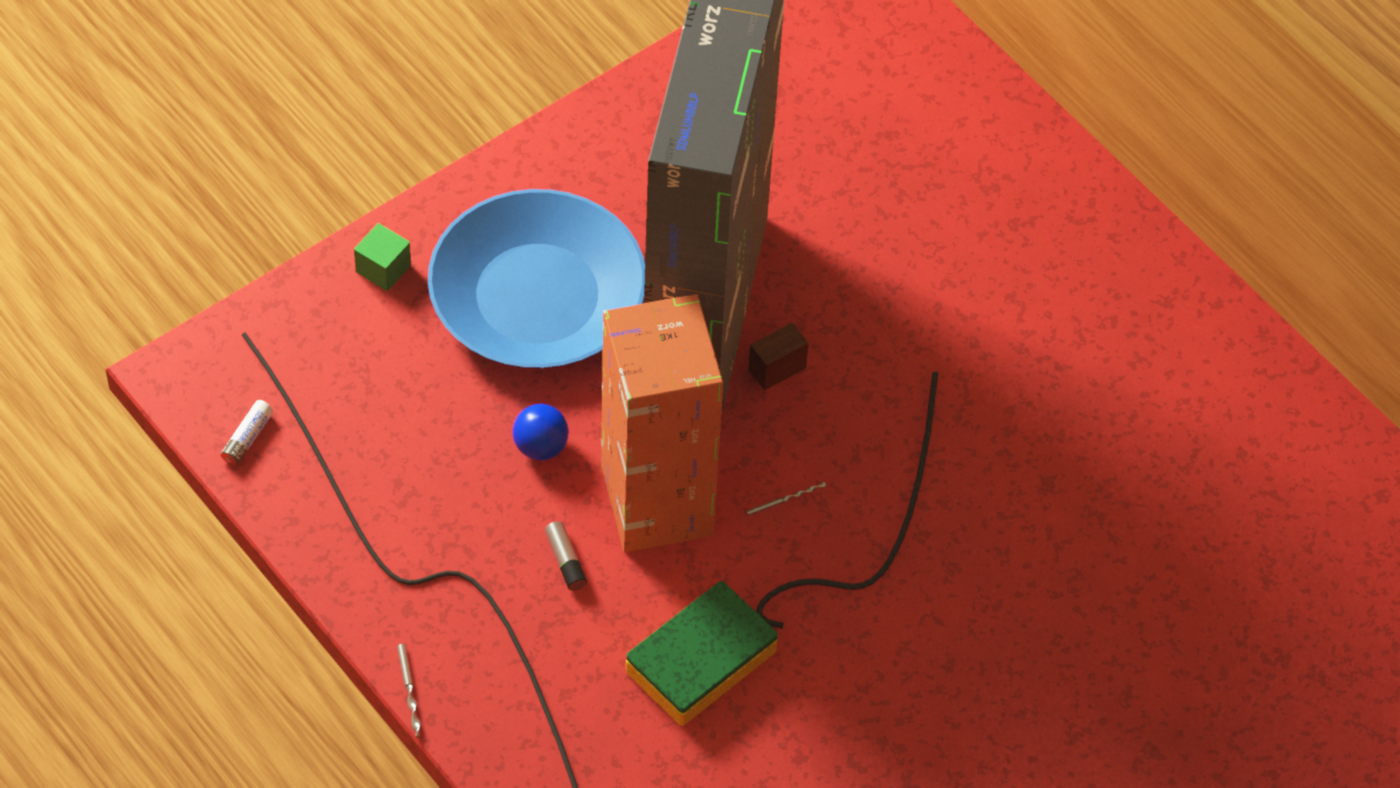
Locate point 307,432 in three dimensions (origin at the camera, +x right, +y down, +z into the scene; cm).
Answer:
(-27.9, 2.7, 256.0)

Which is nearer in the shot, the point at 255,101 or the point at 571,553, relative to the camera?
the point at 571,553

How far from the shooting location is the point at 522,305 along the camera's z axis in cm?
262.5

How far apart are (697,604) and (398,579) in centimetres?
21.0

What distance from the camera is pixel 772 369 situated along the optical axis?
2.578 m

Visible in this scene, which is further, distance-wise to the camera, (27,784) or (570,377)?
(27,784)

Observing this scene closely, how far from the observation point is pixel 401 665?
2457 mm

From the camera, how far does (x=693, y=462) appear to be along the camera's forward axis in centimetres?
243.8

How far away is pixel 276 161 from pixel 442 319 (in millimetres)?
1000

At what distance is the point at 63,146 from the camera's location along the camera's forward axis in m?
3.550

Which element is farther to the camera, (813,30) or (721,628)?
(813,30)

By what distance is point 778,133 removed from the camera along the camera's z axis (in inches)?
107.26

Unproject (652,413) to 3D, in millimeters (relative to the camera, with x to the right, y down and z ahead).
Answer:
(-31, 13, 2375)

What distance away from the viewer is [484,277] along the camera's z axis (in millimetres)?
2638

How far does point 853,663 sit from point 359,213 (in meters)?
1.187

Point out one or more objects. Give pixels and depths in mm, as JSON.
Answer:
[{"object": "block", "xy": [382, 256], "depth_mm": 2615}]

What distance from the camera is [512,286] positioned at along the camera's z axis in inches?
103.72

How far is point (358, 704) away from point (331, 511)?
2.355 feet
